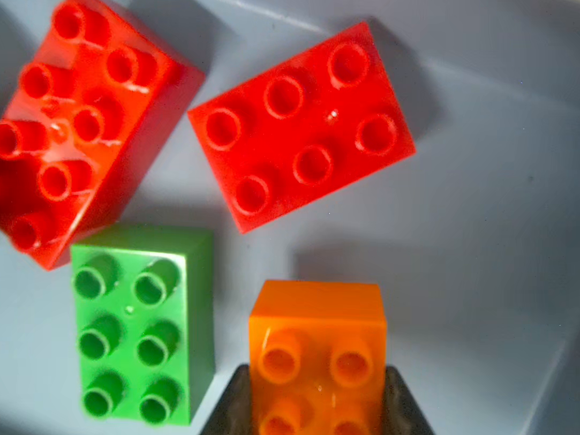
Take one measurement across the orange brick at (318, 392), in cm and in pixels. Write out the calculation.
Real size ~ 3.0 cm
Opposite edges: (251, 392), (382, 392)
Apparent size = 382 - 251 = 131 px
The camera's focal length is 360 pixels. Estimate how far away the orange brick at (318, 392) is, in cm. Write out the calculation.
Distance = focal length * real size / apparent size = 360 * 3.0 / 131 = 8.2 cm
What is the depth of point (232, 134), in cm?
8.8
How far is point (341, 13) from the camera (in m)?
0.093
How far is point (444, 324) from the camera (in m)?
0.114
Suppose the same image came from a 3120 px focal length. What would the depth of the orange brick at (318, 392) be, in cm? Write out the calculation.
Distance = focal length * real size / apparent size = 3120 * 3.0 / 131 = 71.5 cm
